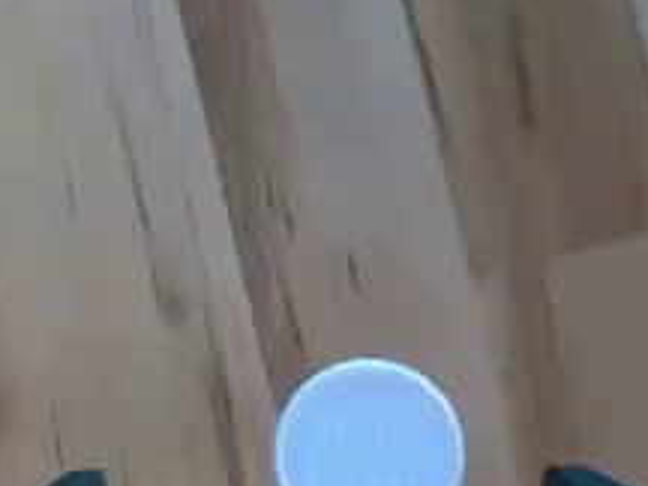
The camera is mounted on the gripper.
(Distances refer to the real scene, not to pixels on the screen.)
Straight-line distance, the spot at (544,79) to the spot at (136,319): 4 in.
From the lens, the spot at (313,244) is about 8 in away.
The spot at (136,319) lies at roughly 8 in from the camera.
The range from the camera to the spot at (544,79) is 8 in.
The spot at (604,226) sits 8 in from the camera.
